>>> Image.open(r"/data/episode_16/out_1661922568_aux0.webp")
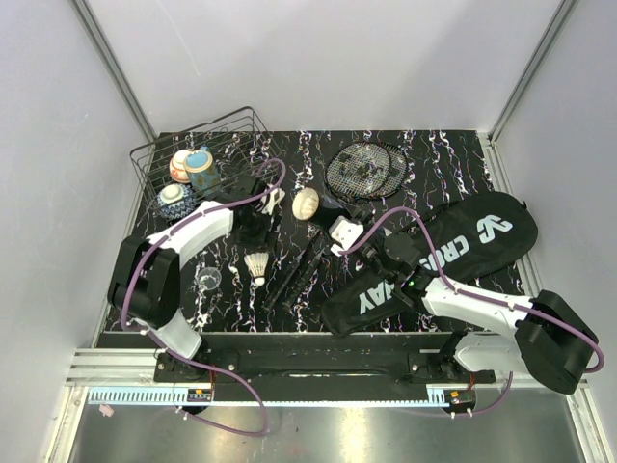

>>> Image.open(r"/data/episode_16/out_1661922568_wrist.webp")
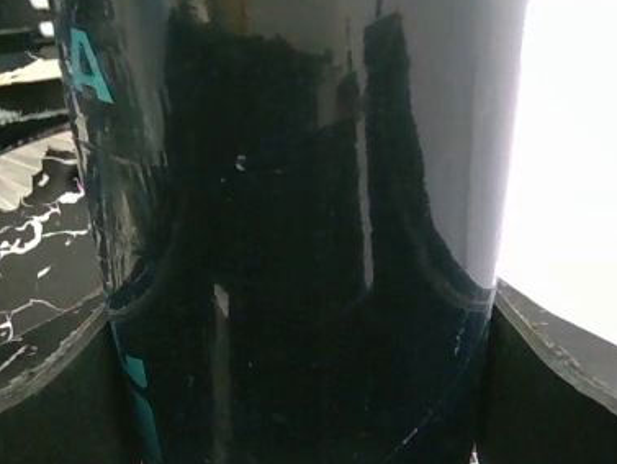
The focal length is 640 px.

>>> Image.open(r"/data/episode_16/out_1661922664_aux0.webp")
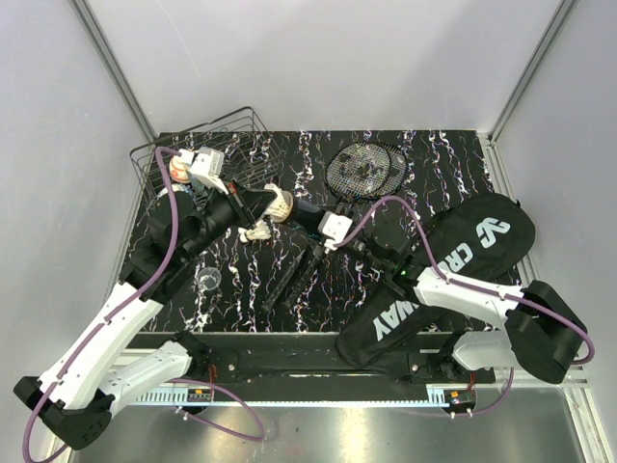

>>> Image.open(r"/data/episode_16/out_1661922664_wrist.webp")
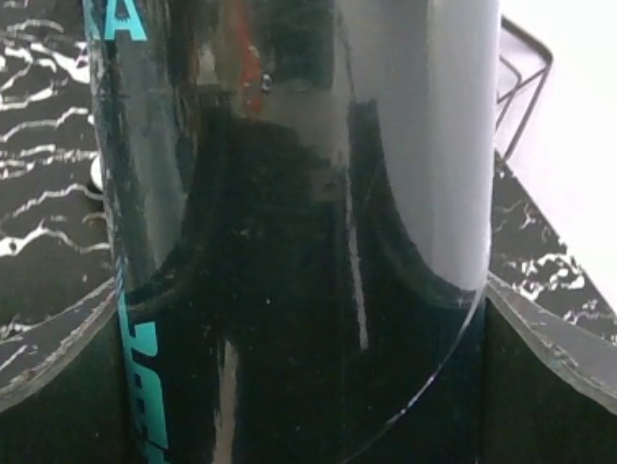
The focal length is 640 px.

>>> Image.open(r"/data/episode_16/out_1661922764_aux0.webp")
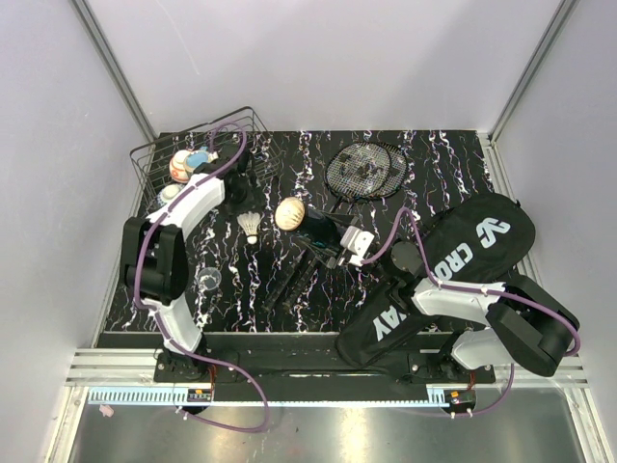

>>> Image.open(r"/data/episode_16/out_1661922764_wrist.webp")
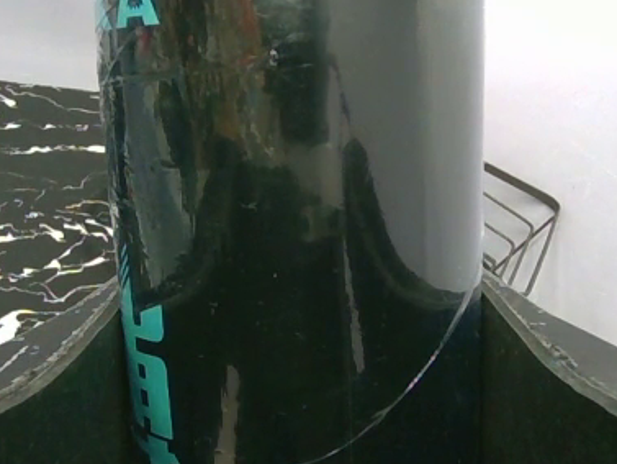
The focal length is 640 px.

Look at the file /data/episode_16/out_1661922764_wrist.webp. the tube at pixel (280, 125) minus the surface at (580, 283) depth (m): -0.58
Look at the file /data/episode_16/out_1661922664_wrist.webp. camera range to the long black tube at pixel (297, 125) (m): 0.08
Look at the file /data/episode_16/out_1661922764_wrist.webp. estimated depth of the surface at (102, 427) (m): 0.11
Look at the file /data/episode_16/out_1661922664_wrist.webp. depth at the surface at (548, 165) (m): 0.65
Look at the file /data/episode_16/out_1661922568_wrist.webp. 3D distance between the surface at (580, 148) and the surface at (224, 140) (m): 0.57
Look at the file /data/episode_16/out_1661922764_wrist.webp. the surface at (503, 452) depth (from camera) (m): 0.12
